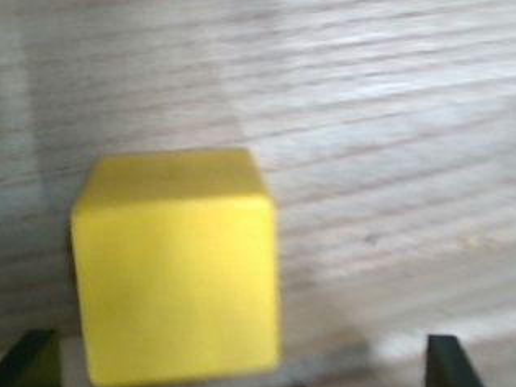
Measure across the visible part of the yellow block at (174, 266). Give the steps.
Real size: about 4.8 cm
Edge pixels: (77, 275), (276, 257)
Apparent size = sqrt((276 - 77)^2 + (275 - 257)^2) = 200 px
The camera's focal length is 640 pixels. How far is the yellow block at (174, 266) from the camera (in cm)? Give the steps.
Distance = focal length * real size / apparent size = 640 * 4.8 / 200 = 15.4 cm
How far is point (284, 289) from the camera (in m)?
0.213
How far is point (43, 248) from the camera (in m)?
0.196
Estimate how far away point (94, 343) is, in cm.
15.4
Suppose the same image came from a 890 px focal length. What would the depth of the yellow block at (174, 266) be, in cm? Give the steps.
Distance = focal length * real size / apparent size = 890 * 4.8 / 200 = 21.4 cm
